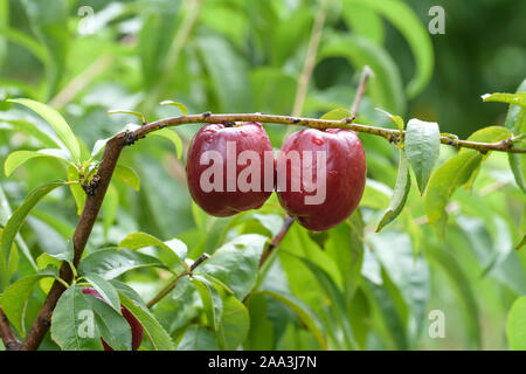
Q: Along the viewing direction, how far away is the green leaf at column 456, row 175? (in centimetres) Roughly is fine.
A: 63 centimetres
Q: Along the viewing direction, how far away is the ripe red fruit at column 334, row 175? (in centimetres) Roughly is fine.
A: 56 centimetres
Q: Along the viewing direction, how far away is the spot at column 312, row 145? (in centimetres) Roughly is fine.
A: 57 centimetres
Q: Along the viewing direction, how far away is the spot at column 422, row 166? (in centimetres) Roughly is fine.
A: 55 centimetres
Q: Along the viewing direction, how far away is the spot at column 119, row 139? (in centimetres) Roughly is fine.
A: 56 centimetres
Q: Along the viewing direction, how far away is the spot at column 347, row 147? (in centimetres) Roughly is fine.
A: 57 centimetres
